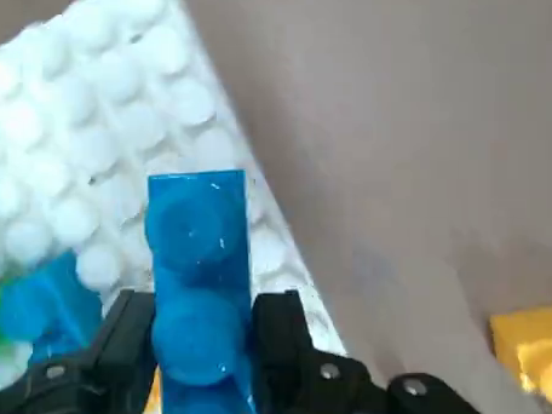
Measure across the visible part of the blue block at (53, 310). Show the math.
True span ≈ 5.1 cm
Edges: (7, 338), (90, 290)
Apparent span = sqrt((90 - 7)^2 + (338 - 290)^2) = 96 px
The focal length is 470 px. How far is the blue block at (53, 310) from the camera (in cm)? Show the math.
Distance = focal length * true span / apparent span = 470 * 5.1 / 96 = 25.0 cm
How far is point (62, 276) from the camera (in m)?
0.267
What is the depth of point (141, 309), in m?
0.130
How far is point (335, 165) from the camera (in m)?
0.299
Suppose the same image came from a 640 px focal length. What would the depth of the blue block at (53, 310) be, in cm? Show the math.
Distance = focal length * true span / apparent span = 640 * 5.1 / 96 = 34.0 cm
